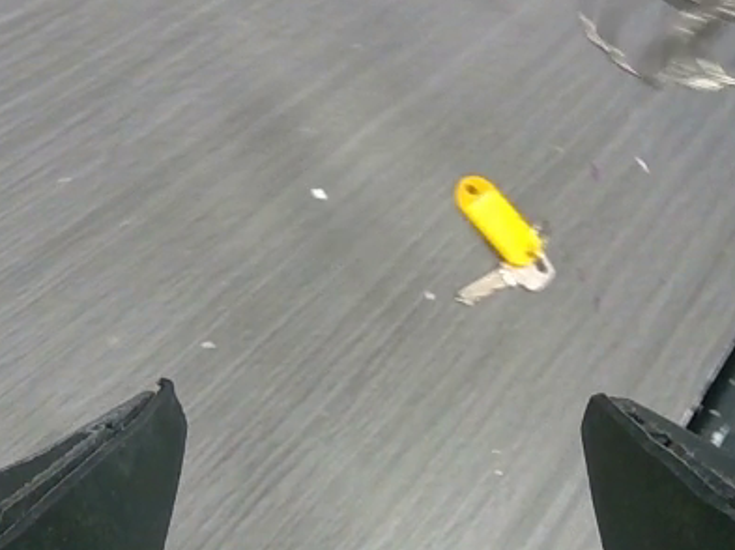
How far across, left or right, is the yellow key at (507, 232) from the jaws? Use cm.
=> right 5.1
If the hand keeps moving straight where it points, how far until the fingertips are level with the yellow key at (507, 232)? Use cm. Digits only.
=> 15.9
